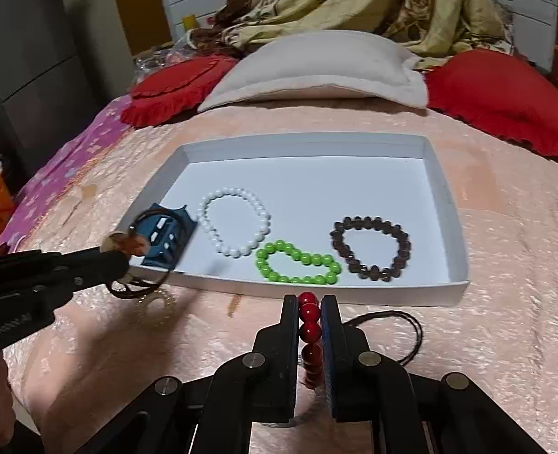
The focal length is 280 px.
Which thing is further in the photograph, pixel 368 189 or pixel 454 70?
pixel 454 70

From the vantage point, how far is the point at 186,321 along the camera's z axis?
22.2 centimetres

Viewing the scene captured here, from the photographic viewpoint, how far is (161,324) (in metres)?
0.223

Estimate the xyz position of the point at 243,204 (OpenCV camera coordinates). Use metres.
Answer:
(-0.039, -0.024, 0.310)

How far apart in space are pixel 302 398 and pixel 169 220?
0.215m

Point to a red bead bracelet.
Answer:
(311, 320)

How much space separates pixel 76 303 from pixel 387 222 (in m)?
0.346

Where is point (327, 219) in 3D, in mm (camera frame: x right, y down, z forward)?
(47, -7, 270)

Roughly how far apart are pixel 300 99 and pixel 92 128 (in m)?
0.692

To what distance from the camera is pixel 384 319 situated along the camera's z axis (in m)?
0.191

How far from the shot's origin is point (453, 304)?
0.593 ft

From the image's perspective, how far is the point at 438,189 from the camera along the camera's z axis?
25.3 centimetres

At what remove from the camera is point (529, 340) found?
0.460 feet

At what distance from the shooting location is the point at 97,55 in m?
1.310

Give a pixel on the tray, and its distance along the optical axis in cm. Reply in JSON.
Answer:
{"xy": [457, 288], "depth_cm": 16.6}

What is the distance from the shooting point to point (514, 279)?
179 mm

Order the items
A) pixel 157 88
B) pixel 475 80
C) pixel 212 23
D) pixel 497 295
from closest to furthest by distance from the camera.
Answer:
pixel 497 295 < pixel 475 80 < pixel 157 88 < pixel 212 23

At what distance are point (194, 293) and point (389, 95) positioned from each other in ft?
1.248

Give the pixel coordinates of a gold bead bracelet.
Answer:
(154,301)

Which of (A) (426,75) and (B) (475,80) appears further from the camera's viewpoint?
(A) (426,75)
